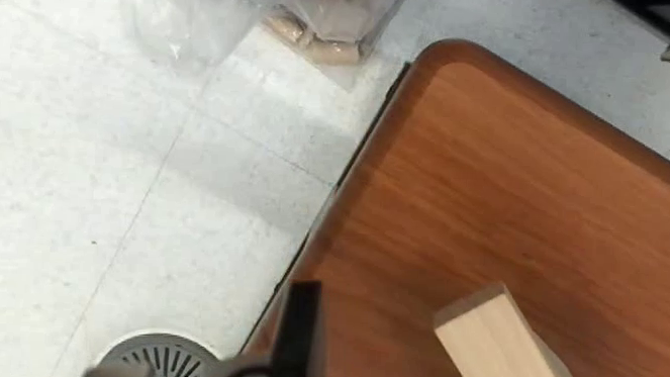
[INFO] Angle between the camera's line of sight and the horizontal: 75°
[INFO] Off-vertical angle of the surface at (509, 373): 84°
